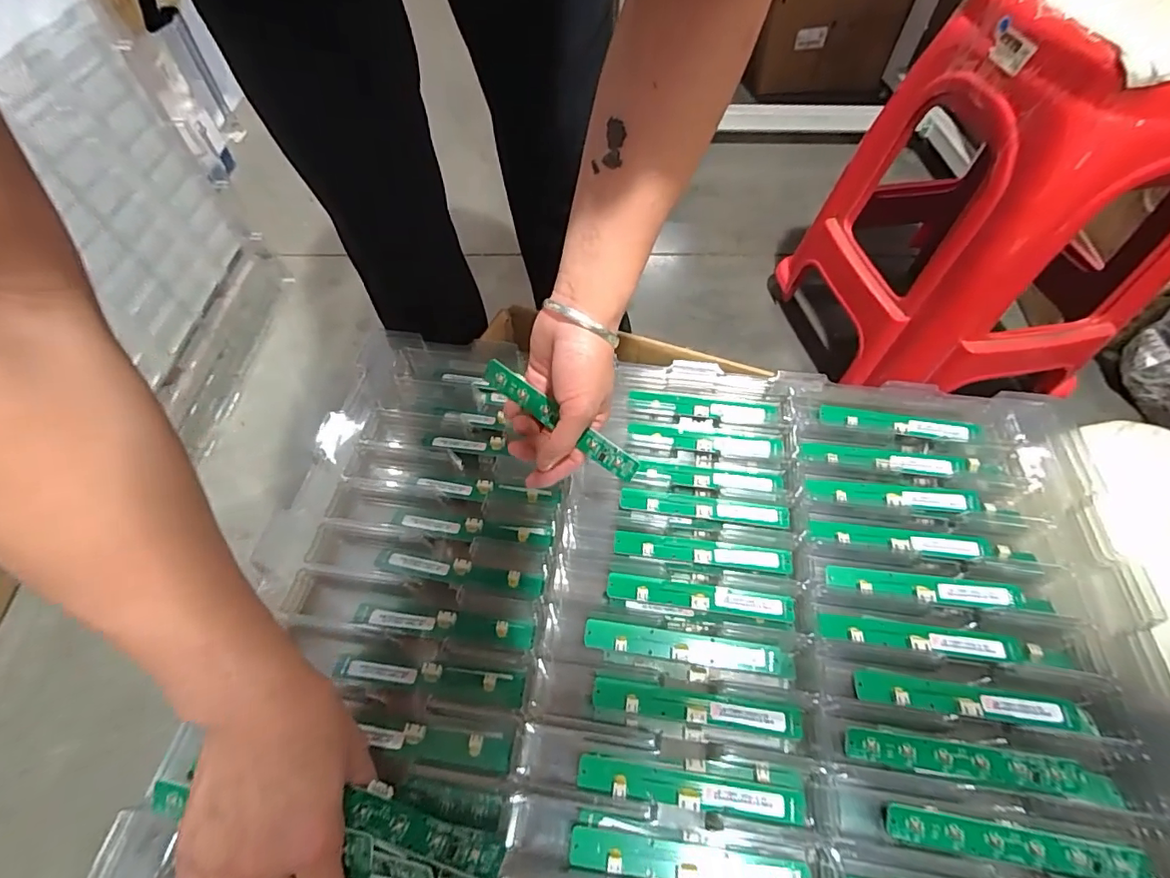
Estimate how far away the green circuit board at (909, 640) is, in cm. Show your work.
Opposite edges: (816, 622), (1025, 653)
True size ≈ 15.3 cm
Size in pixels = √((1025 − 816)² + (653 − 622)²) = 211 px
Focal length ≈ 510 px
Depth = focal length × true size ÷ size in pixels = 510 × 15.3 ÷ 211 = 37.0 cm
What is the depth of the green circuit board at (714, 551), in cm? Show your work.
Opposite edges: (614, 542), (792, 564)
True size ≈ 14.3 cm
Size in pixels = √((792 − 614)² + (564 − 542)²) = 179 px
Depth = focal length × true size ÷ size in pixels = 510 × 14.3 ÷ 179 = 40.7 cm
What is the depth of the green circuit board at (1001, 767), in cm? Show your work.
Opposite edges: (842, 742), (1118, 788)
True size ≈ 17.7 cm
Size in pixels = √((1118 − 842)² + (788 − 742)²) = 280 px
Depth = focal length × true size ÷ size in pixels = 510 × 17.7 ÷ 280 = 32.2 cm
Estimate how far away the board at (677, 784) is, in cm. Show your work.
Opposite edges: (577, 771), (806, 810)
True size ≈ 14.6 cm
Size in pixels = √((806 − 577)² + (810 − 771)²) = 232 px
Depth = focal length × true size ÷ size in pixels = 510 × 14.6 ÷ 232 = 32.1 cm
